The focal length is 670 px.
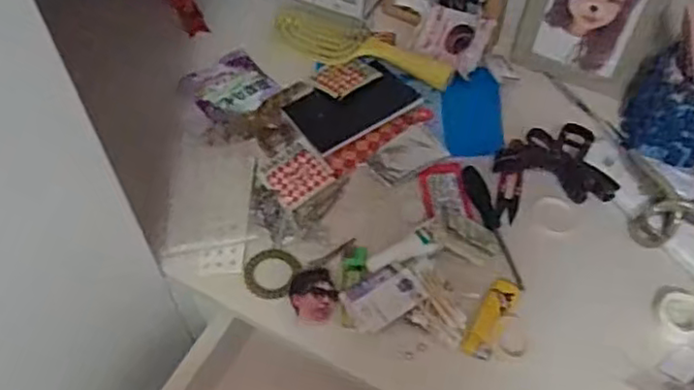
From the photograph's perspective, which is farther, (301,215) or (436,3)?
(436,3)

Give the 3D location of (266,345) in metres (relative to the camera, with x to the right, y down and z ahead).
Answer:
(-0.085, 0.158, 0.698)

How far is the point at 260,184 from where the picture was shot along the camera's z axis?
0.67 metres

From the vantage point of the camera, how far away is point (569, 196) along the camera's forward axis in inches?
26.39

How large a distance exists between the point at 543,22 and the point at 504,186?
196 mm

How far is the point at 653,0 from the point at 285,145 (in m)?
0.39

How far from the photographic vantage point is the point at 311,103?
71.7 centimetres

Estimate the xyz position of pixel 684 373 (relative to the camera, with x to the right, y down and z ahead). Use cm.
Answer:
(28.5, 15.0, 56.1)

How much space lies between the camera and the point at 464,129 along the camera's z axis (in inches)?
27.80

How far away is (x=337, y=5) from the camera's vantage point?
80.1 cm

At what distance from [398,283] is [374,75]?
0.836ft

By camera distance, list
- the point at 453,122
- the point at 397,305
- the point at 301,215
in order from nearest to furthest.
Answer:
the point at 397,305 < the point at 301,215 < the point at 453,122

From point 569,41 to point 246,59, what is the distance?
0.36 metres

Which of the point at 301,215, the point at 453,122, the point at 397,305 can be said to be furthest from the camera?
the point at 453,122

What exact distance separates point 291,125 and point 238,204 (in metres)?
0.10

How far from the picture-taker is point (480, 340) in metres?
0.57

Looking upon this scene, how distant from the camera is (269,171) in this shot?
674mm

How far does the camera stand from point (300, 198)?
65.7cm

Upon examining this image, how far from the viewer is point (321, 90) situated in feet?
2.38

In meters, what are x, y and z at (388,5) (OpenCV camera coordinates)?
(0.051, -0.233, 0.820)

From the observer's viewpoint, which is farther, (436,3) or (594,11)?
(436,3)

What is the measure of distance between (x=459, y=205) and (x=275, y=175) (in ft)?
0.61

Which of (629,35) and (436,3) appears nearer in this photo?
(629,35)
